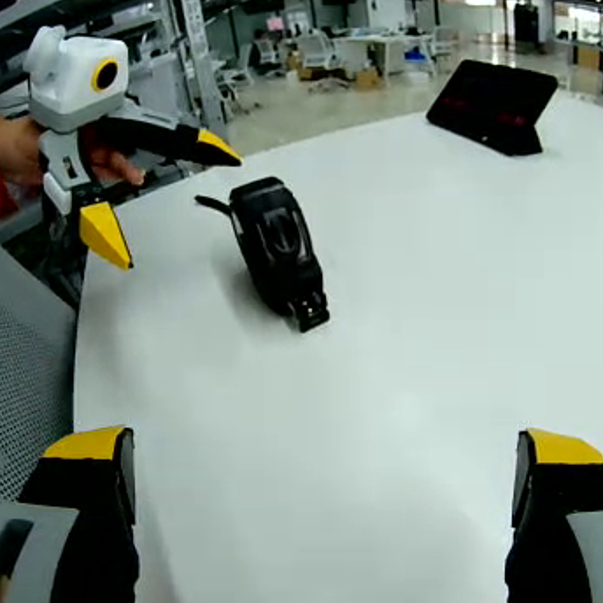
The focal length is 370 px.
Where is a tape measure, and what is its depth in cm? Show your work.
Pixel: (276, 246)
Endpoints: (238, 188), (326, 321)
Apparent size = √((326 - 238)² + (321 - 188)²) = 159 px
True size ≈ 11.7 cm
Distance = focal length × true size / apparent size = 370 × 11.7 / 159 = 27.2 cm
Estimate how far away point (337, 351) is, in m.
0.241
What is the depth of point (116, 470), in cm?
7.8
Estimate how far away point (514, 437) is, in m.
0.166
